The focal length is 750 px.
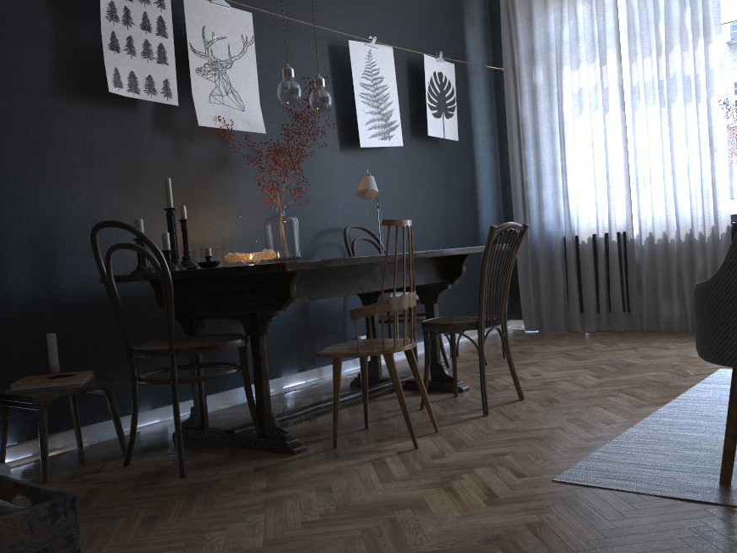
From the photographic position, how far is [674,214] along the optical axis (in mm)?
5314

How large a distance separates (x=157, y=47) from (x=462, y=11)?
3128 millimetres

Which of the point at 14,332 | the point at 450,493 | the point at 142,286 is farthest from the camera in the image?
the point at 142,286

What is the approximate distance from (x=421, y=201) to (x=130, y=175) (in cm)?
241

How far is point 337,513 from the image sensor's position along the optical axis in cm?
213

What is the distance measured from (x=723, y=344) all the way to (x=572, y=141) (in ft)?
13.1

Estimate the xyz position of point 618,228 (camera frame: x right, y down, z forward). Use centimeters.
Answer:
(185, -35, 559)

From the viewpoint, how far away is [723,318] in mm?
1988

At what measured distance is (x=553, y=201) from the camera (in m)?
5.85

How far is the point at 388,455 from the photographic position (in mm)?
2694

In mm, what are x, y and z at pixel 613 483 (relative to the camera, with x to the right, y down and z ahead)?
(718, 605, 2192)

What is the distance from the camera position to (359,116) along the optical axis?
4.74 meters

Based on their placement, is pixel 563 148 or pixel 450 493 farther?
pixel 563 148

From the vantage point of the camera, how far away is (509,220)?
6300 mm

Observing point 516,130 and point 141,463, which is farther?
point 516,130

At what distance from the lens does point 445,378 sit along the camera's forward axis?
3.83 meters

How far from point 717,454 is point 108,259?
7.20 feet

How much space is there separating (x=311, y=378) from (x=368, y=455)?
1692 millimetres

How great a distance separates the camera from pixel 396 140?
504 centimetres

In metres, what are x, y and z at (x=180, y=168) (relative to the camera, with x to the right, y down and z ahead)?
(-0.94, -0.54, 3.75)

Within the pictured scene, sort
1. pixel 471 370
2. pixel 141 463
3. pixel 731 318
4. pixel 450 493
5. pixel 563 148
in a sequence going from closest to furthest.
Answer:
pixel 731 318
pixel 450 493
pixel 141 463
pixel 471 370
pixel 563 148

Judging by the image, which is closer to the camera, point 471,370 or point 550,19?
point 471,370

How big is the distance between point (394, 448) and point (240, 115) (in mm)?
2018
